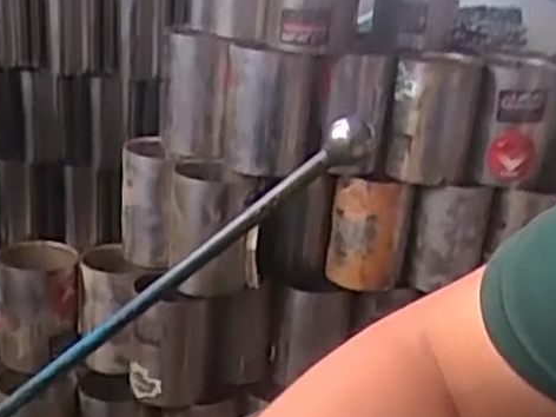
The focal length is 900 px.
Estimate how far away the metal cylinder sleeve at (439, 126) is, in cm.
101.4
